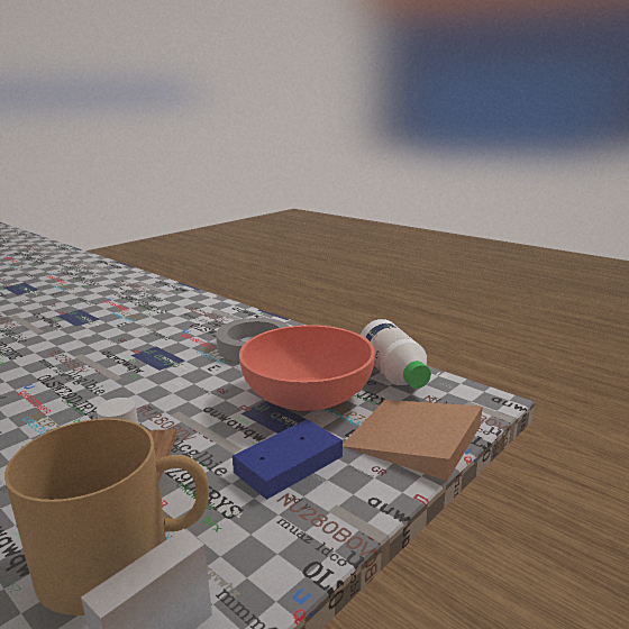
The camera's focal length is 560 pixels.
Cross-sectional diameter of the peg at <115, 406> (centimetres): 3.6cm
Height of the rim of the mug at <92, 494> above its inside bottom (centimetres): 9.5cm
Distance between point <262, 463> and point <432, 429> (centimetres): 17.8cm
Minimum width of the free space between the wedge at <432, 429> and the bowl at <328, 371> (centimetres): 2.9cm
